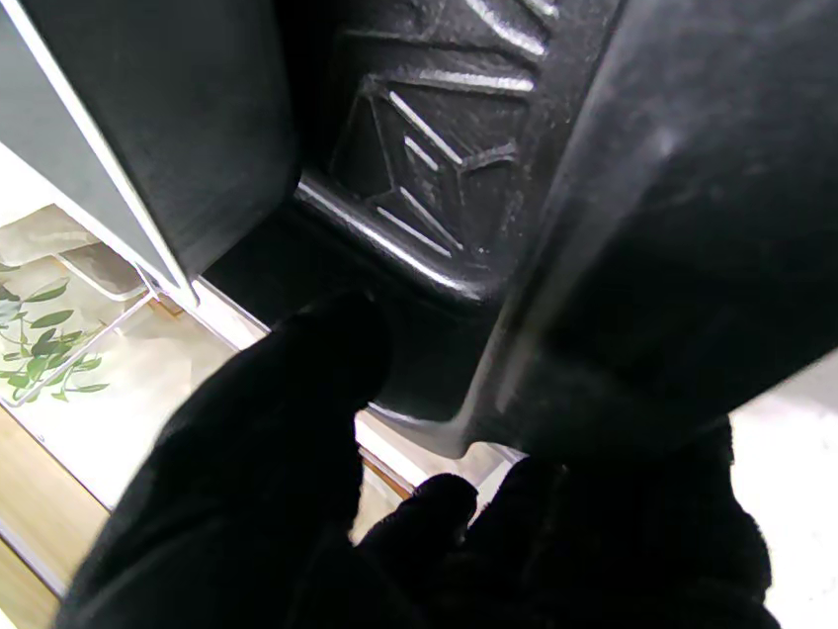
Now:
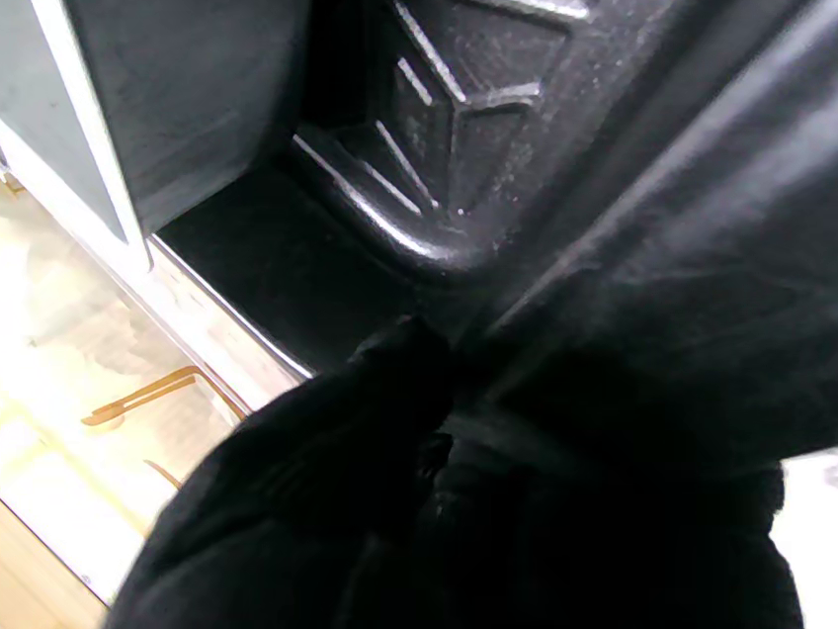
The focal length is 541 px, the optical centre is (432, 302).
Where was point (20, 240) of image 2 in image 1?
[184, 356]
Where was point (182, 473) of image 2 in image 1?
hidden
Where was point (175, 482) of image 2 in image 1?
hidden
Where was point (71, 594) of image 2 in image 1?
out of view
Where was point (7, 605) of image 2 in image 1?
out of view
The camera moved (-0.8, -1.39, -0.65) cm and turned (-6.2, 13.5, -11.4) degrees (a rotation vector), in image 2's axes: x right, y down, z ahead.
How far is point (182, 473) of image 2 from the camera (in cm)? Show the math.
Same point in image 1: hidden, so can't triangulate
Depth by eye: about 69.0 cm
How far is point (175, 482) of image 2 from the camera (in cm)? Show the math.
Same point in image 1: hidden, so can't triangulate
Depth by eye: about 68.2 cm
